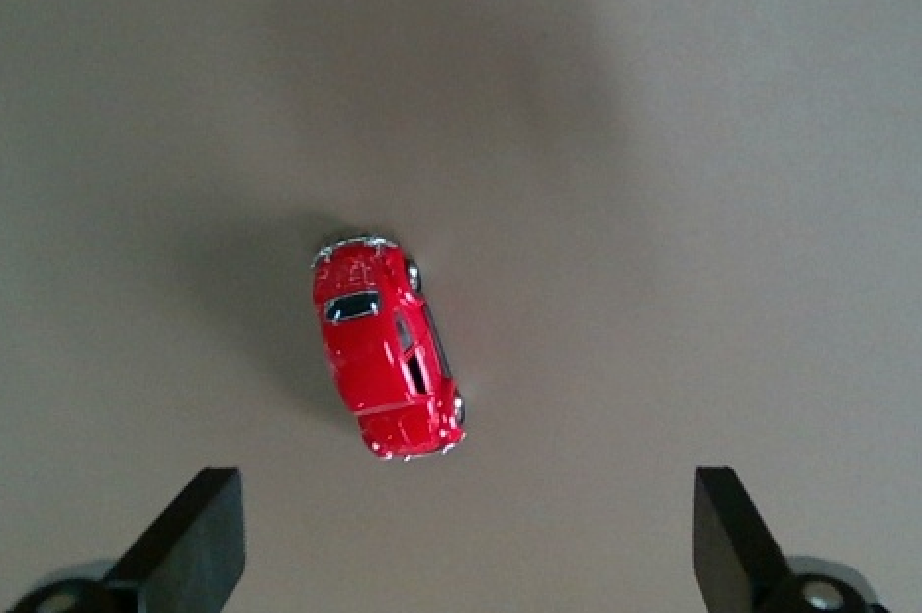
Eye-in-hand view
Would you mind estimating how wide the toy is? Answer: 0.050 m
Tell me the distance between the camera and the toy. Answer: 0.326 m
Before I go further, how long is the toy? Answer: 0.105 m
